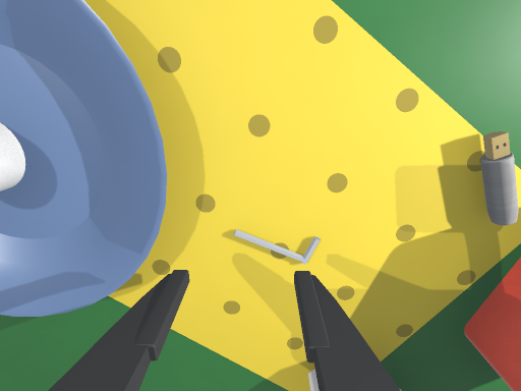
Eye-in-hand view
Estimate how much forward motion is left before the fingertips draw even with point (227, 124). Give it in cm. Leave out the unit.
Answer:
4.2
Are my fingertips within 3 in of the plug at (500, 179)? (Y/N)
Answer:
N
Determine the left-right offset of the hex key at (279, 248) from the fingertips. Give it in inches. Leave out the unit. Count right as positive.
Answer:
+0.8
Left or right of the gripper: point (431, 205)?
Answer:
right
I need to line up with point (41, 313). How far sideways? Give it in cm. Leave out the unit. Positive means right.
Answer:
-12.0
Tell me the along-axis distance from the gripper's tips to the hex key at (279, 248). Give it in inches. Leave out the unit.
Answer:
1.5
